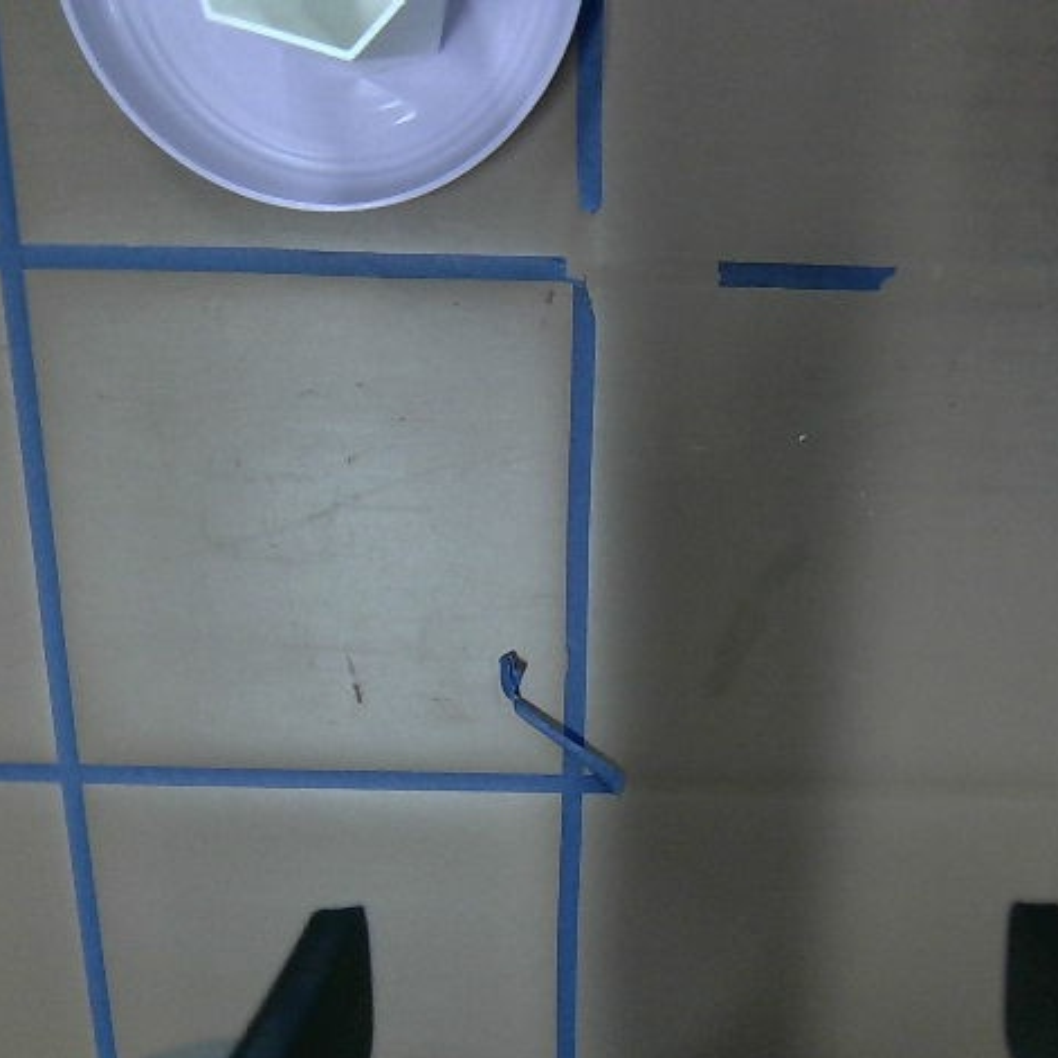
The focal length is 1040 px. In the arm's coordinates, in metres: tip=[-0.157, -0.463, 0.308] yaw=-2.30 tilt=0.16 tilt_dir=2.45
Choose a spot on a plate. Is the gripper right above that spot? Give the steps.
Plate: pixel (299, 129)
Going straight down, the gripper lands at: (636, 486)
Error right in the picture ≈ -0.135 m
Error up in the picture ≈ 0.148 m
Picture right, in the arm's axes = (cos(yaw), sin(yaw)) = (cos(-2.30), sin(-2.30)) = (-0.666, -0.746)
Picture up, in the arm's axes = (-sin(yaw), cos(yaw)) = (0.746, -0.666)
Move = error right · picture right + error up · picture up = -0.135 · (-0.666, -0.746) + 0.148 · (0.746, -0.666) = (0.200, 0.002) m
Target = tip + move = (-0.157, -0.463) + (0.200, 0.002) = (0.043, -0.461) m
Length of the move = √(0.200² + 0.002²) = 0.200 m
Lined up (within 0.02 m)? 0.200 ≥ 0.02, so no
